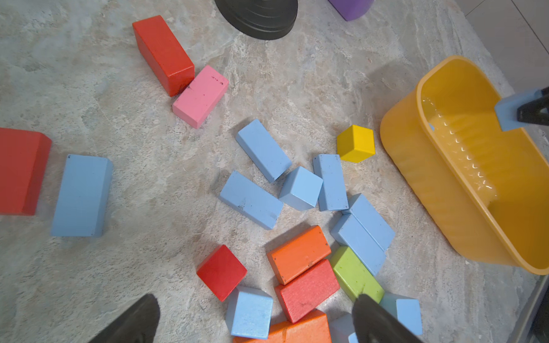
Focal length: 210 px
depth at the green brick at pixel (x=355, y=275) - 21.1 cm.
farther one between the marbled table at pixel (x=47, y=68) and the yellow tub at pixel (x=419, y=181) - The yellow tub.
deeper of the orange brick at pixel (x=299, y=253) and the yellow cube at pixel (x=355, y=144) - The yellow cube.
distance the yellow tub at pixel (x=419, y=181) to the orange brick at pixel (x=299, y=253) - 17.9 cm.
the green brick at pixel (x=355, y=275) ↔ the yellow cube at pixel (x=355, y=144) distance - 12.7 cm.
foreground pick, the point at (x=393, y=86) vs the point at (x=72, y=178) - The point at (x=72, y=178).
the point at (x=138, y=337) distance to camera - 7.0 cm.
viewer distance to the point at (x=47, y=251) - 14.0 cm.
